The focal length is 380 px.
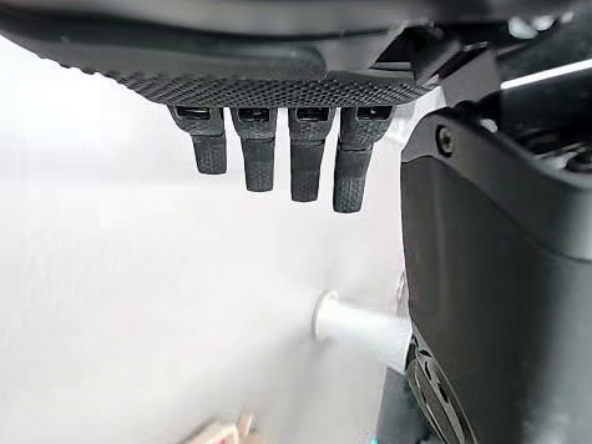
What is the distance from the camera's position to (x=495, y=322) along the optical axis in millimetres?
72

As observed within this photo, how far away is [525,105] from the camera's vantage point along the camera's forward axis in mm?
62

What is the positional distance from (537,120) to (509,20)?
1.6cm

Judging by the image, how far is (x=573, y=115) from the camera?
0.207 ft

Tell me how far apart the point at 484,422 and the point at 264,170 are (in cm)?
13.4

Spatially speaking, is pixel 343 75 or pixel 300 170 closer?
pixel 343 75

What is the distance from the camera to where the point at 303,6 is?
0.053 m

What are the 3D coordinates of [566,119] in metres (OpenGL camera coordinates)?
(0.043, 0.016, -0.063)

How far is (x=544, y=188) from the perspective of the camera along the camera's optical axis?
0.188 feet

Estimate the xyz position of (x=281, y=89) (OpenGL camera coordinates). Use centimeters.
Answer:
(-0.4, 3.2, -9.2)

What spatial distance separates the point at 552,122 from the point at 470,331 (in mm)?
41

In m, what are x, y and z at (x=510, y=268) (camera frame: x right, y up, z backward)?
(0.036, -0.008, -0.066)

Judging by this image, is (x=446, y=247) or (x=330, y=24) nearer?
(x=330, y=24)

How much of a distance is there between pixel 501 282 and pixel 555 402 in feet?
0.078

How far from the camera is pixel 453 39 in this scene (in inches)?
2.44

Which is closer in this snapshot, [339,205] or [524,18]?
[524,18]

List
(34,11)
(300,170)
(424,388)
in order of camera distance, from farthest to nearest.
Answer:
(300,170) > (424,388) > (34,11)

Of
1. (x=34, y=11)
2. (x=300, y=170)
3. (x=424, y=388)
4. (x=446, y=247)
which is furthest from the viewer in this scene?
(x=300, y=170)

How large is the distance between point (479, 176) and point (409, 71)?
0.028 metres

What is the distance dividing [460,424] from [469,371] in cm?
1.9

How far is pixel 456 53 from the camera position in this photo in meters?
0.064

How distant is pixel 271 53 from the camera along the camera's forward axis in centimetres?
6.0

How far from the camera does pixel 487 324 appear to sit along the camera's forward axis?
74mm
